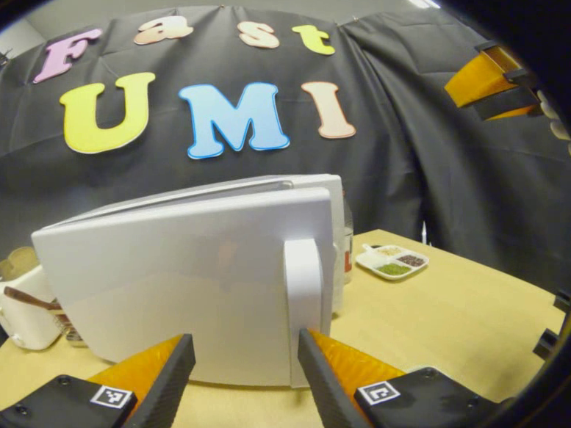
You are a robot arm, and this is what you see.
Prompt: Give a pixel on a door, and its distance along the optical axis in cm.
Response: column 184, row 287, 16.3 cm

